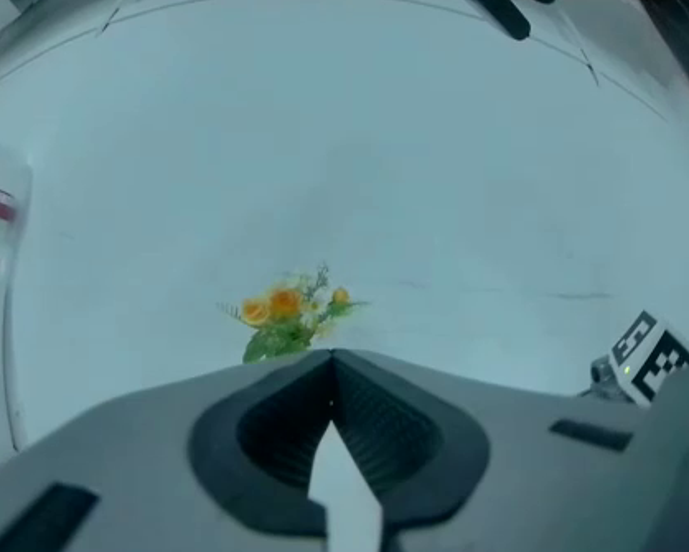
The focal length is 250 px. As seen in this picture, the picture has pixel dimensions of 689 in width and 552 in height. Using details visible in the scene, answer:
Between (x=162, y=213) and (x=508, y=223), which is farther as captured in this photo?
(x=508, y=223)

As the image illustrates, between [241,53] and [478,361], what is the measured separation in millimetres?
1051

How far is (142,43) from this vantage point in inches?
19.32

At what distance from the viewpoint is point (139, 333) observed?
0.487m

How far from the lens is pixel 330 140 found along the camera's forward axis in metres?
0.531

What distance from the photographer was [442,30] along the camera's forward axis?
565 millimetres

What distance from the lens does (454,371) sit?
53.7 centimetres

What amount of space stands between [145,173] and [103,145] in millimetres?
236

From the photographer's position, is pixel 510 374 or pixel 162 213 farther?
pixel 510 374

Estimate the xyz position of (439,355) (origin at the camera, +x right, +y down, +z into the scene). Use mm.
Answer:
(207, 177, 536)

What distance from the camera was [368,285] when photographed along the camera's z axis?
20.85 inches

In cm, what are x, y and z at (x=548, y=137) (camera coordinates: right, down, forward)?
(64.0, -39.5, 57.7)

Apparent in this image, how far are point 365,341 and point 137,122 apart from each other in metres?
0.856

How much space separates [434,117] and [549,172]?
38.3cm

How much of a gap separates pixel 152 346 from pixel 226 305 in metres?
0.220

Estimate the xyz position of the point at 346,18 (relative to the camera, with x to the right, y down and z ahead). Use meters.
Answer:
(0.024, -0.816, 0.544)

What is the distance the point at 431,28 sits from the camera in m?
0.562

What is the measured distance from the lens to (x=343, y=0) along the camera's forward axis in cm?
54.5

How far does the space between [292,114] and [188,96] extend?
0.326 m

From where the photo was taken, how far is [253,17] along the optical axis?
1.714ft
